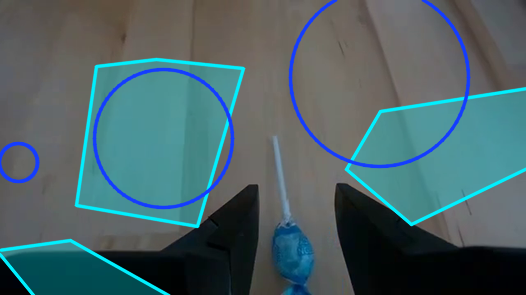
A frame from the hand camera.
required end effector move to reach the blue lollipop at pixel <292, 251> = 0.2 cm right, 3.1 cm down, 0.1 cm forward
